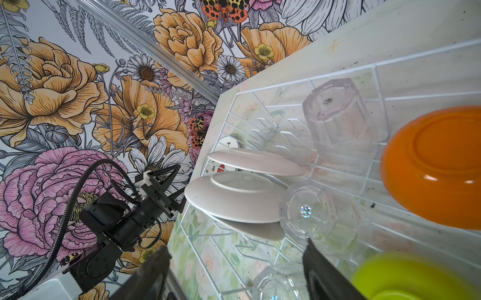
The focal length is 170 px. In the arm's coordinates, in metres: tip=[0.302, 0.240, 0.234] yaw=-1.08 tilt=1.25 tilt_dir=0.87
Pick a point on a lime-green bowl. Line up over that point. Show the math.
Lime-green bowl: at (406, 277)
Spot straight below the gripper: (361, 270)
Offset right in the picture ≈ 0.051 m
Offset up in the picture ≈ -0.009 m
Picture right, in the arm's axes = (cos(yaw), sin(yaw)) = (cos(-1.08), sin(-1.08)) = (0.471, -0.882)
Picture up, in the arm's axes = (-sin(yaw), cos(yaw)) = (0.882, 0.471)
Move = offset right * picture right + offset up * picture up = 0.051 * (0.471, -0.882) + (-0.009) * (0.882, 0.471) = (0.016, -0.049) m
New position = tip + move = (0.302, 0.240) + (0.016, -0.049) = (0.318, 0.191) m
Length of the move = sqrt(0.016^2 + (-0.049)^2) = 0.052 m
Already lined up (within 0.02 m)? 0.052 >= 0.02, so no
